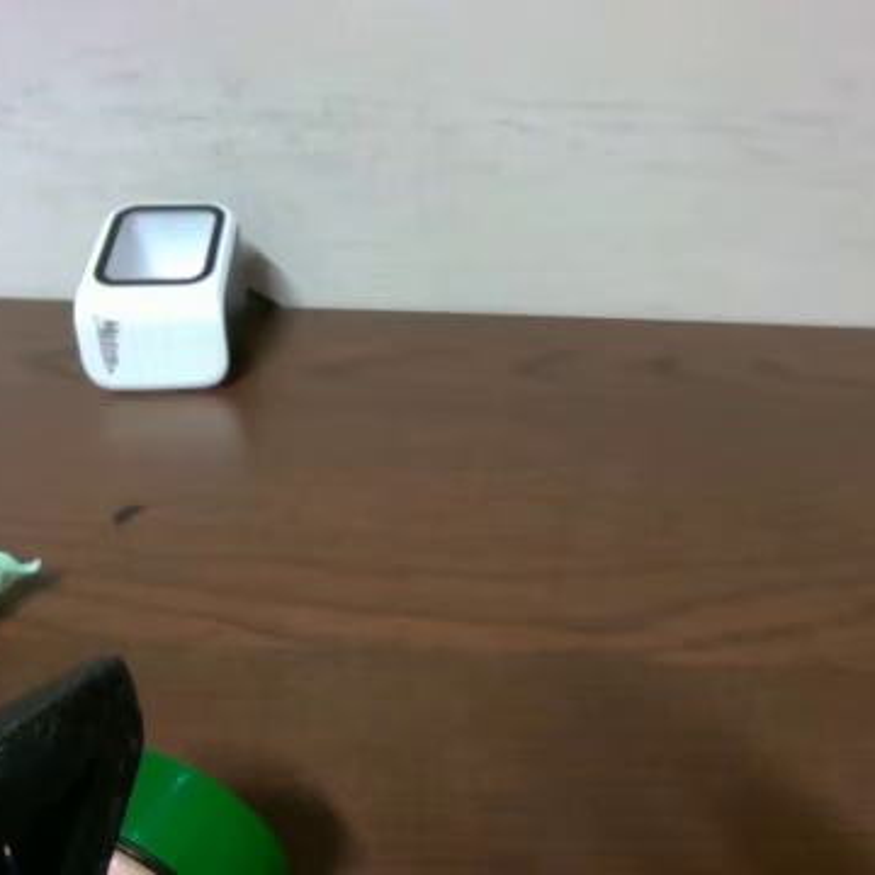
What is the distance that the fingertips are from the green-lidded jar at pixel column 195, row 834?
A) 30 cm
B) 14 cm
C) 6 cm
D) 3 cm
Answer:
B
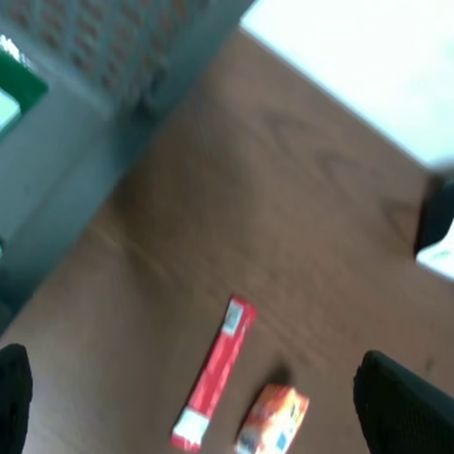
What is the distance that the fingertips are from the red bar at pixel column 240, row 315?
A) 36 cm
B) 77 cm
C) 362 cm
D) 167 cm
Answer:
A
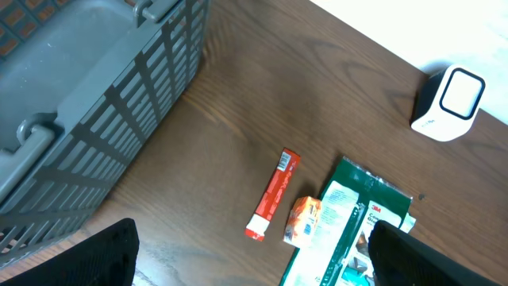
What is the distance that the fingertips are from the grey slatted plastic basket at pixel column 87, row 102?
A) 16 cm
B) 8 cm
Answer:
A
